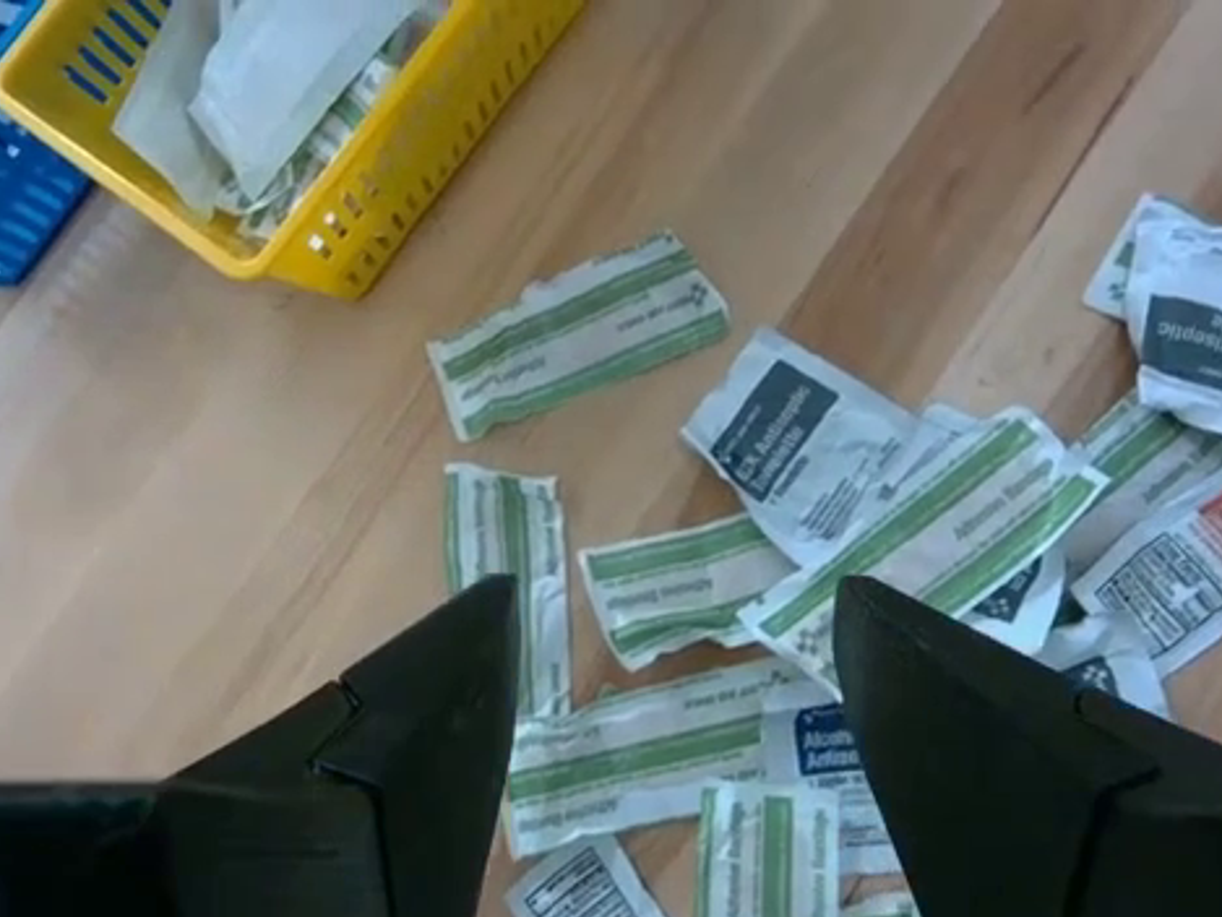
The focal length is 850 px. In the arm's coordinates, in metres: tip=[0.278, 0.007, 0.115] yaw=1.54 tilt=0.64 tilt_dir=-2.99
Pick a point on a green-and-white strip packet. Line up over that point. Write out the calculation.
Green-and-white strip packet: pixel (631, 311)
Where the gripper would land: (698, 669)
Offset right in the image ≈ -0.015 m
Offset up in the image ≈ 0.100 m
Image right, in the arm's axes = (cos(yaw), sin(yaw)) = (cos(1.54), sin(1.54)) = (0.031, 1.000)
Image up, in the arm's axes = (-sin(yaw), cos(yaw)) = (-1.000, 0.031)
Move = offset right * image right + offset up * image up = -0.015 * (0.031, 1.000) + 0.100 * (-1.000, 0.031) = (-0.100, -0.012) m
Target = tip + move = (0.278, 0.007) + (-0.100, -0.012) = (0.178, -0.005) m
Length of the move = sqrt((-0.100)^2 + (-0.012)^2) = 0.101 m
Lined up to begin with (within 0.02 m)? 0.101 >= 0.02, so no
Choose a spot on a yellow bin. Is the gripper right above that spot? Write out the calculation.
Yellow bin: pixel (63, 76)
Where the gripper would land: (698, 669)
Offset right in the image ≈ -0.176 m
Offset up in the image ≈ 0.167 m
Image right, in the arm's axes = (cos(yaw), sin(yaw)) = (cos(1.54), sin(1.54)) = (0.031, 1.000)
Image up, in the arm's axes = (-sin(yaw), cos(yaw)) = (-1.000, 0.031)
Move = offset right * image right + offset up * image up = -0.176 * (0.031, 1.000) + 0.167 * (-1.000, 0.031) = (-0.172, -0.171) m
Target = tip + move = (0.278, 0.007) + (-0.172, -0.171) = (0.106, -0.164) m
Length of the move = sqrt((-0.172)^2 + (-0.171)^2) = 0.243 m
Lined up (within 0.02 m)? 0.243 >= 0.02, so no
